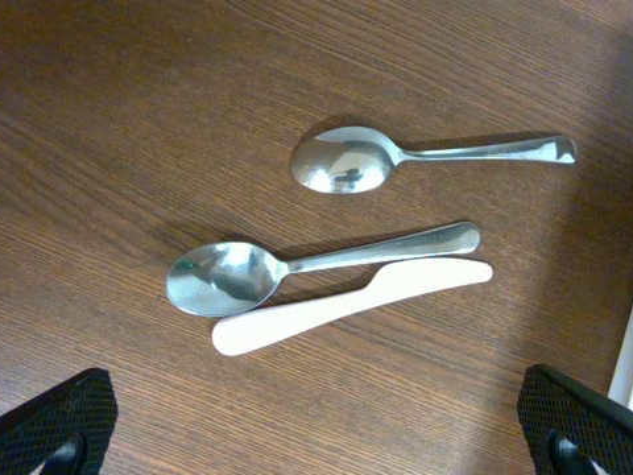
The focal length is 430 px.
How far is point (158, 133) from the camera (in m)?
0.266
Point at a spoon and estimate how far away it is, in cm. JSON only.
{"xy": [343, 162], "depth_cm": 26.5}
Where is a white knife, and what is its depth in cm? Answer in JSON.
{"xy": [249, 330], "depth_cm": 25.1}
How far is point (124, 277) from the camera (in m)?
0.253
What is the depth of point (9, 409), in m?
0.239
